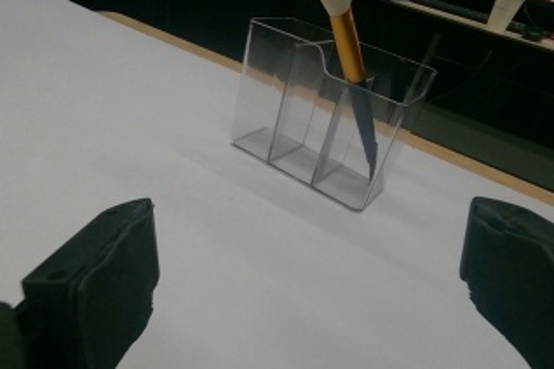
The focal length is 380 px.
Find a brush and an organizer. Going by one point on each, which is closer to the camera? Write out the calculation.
Brush: pixel (345, 32), depth ≈ 21.7 cm
Organizer: pixel (304, 110), depth ≈ 27.0 cm
Depths: 21.7 < 27.0
Closer: brush
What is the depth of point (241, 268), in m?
0.209
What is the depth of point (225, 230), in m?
0.232
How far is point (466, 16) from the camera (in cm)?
126.7
